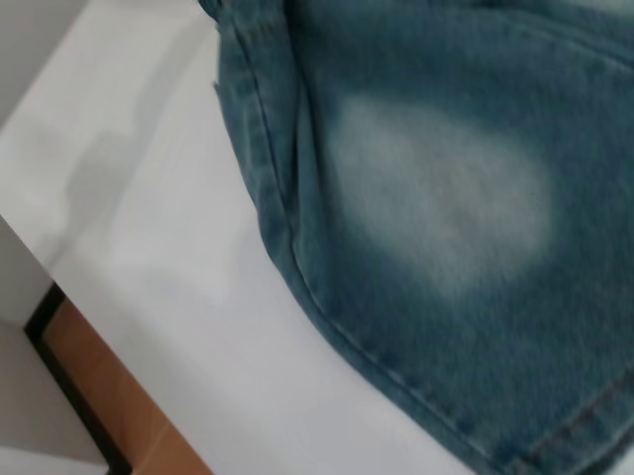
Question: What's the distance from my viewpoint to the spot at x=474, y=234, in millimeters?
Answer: 303 millimeters.

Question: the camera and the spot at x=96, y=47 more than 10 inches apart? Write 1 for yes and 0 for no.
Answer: 1

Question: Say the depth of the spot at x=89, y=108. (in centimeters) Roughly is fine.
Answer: The spot at x=89, y=108 sits about 68 centimeters away.

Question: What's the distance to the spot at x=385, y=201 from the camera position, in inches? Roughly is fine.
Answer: 14 inches, roughly.

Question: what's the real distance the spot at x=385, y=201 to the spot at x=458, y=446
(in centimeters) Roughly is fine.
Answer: Straight line: 14 centimeters.

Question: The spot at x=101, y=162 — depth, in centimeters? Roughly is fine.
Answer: Depth: 60 centimeters.

